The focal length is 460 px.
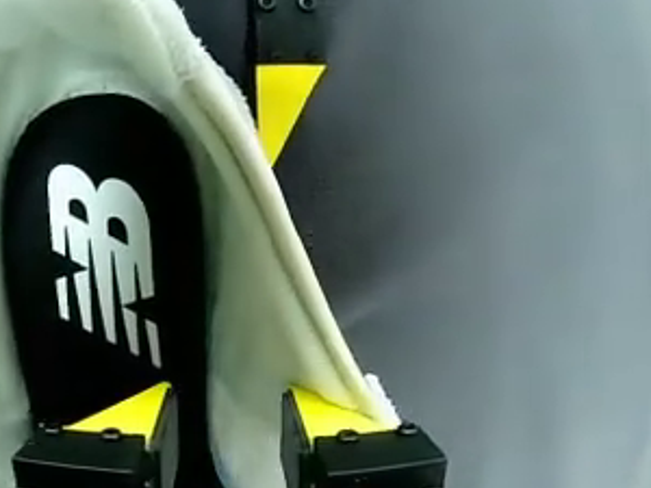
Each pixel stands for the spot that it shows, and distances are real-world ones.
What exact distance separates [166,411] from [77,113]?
8.2cm

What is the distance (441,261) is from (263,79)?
10.3 cm

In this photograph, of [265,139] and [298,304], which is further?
[265,139]

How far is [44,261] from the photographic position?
0.111m

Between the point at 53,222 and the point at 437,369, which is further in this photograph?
the point at 437,369

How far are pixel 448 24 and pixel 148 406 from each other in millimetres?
182

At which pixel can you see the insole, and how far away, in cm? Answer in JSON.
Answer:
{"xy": [98, 267], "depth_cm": 11.6}

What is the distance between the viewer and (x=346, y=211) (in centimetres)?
17.1

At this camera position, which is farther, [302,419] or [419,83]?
[419,83]

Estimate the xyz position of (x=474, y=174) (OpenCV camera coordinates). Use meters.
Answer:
(0.063, -0.028, 0.184)

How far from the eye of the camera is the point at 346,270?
0.172 meters

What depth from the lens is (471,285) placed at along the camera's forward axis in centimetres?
18.7

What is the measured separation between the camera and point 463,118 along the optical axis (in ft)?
0.596

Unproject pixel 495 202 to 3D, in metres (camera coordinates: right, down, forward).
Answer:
(0.074, -0.016, 0.188)

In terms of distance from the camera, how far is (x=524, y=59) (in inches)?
7.46

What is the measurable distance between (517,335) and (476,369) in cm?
2.6

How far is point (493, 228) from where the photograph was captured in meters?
0.188

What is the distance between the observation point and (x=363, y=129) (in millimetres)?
171
